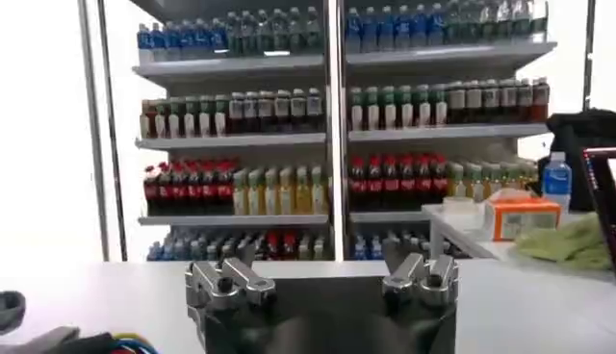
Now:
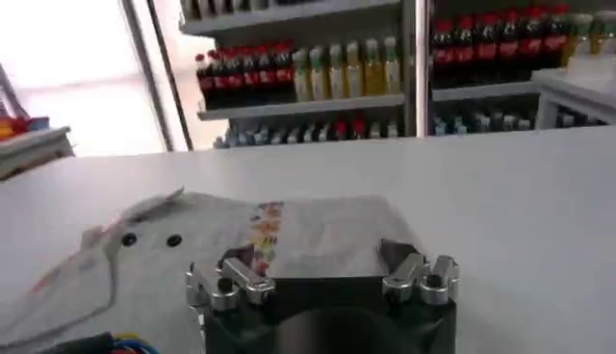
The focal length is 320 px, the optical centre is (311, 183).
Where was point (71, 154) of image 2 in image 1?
out of view
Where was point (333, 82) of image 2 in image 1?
[267, 200]
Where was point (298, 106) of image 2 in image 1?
[235, 218]
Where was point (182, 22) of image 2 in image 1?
[139, 139]
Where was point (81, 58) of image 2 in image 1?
[32, 154]
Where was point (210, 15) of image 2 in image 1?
[165, 136]
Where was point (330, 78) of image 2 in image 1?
[265, 196]
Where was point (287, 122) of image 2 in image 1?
[224, 232]
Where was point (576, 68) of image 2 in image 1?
[448, 207]
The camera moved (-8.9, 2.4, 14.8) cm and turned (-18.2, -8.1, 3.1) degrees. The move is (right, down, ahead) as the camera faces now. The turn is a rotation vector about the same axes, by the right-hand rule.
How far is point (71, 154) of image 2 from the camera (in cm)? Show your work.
In image 1: out of view, so can't triangulate
Depth by eye ≈ 121.0 cm
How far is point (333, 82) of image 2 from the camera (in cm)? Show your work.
In image 1: (267, 200)
Lens distortion: small
Without the rotation = (267, 200) rotated by (18.2, 8.1, -3.1) degrees = (310, 98)
Disparity in x = 310 − 333 = -23 px
Pixels from centre = 310 − 311 = -1 px
Depth = (focal length × move right − pixels from centre × move ahead) ÷ disparity = (320 × (-8.9) − (-1) × 14.8) ÷ (-23) = (-2848 − (-14.8)) ÷ (-23) = -2833.2 ÷ (-23) = 123.2 cm
